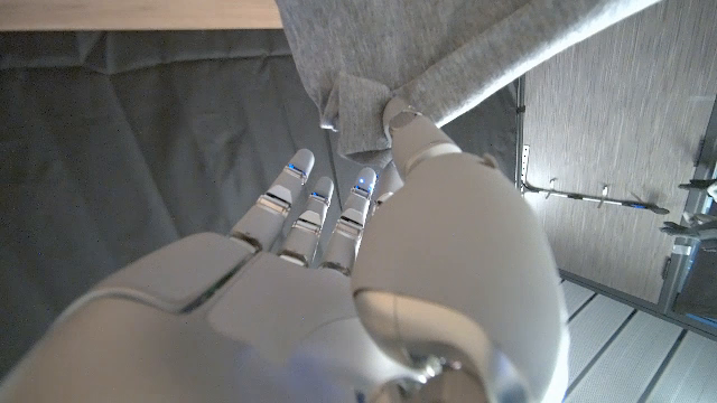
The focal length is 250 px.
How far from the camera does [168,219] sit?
0.522 metres

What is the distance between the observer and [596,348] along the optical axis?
1.388 metres

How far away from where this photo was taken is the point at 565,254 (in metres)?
1.805

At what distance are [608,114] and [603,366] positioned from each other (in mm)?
1290

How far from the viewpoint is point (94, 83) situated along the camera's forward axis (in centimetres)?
43.5

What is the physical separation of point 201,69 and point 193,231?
0.310 metres

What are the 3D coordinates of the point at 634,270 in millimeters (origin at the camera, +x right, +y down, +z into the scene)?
(1704, 352, 1509)

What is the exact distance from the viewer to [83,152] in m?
0.446

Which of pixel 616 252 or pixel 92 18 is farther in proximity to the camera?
pixel 616 252

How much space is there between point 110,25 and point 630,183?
225.0 centimetres

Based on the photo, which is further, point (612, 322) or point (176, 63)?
point (612, 322)

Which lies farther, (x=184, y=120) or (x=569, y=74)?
(x=569, y=74)

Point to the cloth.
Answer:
[449,56]

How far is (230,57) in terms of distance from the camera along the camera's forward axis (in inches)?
20.31

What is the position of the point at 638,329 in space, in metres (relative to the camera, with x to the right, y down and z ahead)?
(1.650, 0.656, 1.444)

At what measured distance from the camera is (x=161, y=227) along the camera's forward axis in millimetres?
520

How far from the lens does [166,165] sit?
19.76 inches

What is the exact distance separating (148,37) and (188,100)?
109mm
